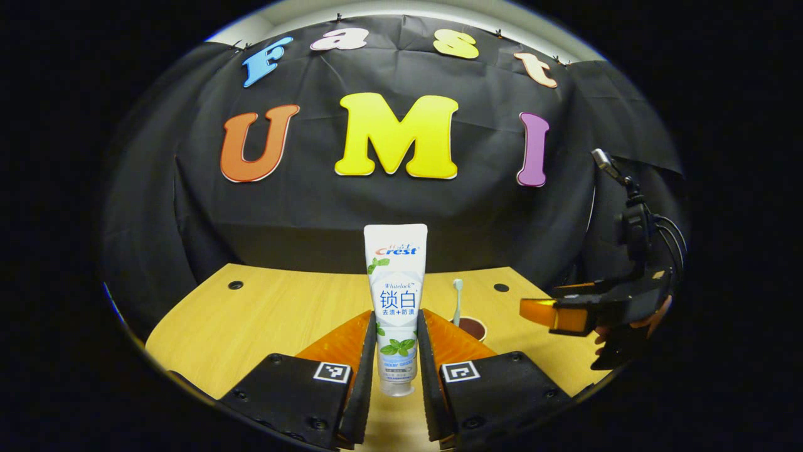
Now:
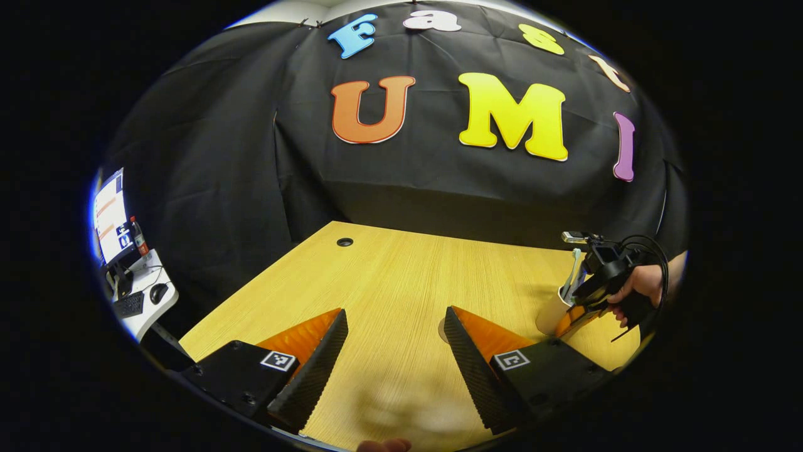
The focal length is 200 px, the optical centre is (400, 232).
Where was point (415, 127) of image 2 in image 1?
[293, 160]
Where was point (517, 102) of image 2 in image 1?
[399, 120]
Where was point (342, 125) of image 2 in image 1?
[228, 163]
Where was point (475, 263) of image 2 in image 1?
[361, 301]
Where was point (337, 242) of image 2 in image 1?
[229, 285]
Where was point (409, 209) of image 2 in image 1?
[292, 248]
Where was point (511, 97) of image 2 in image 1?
[393, 115]
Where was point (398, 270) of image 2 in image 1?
[280, 316]
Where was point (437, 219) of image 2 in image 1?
[321, 256]
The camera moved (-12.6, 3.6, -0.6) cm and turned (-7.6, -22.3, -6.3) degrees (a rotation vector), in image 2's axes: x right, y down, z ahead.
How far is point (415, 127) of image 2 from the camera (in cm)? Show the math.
In image 1: (293, 160)
Lens distortion: too large to triangulate
Depth ≈ 51.5 cm
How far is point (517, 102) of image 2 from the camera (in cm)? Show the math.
In image 1: (399, 120)
Lens distortion: too large to triangulate
Depth ≈ 39.1 cm
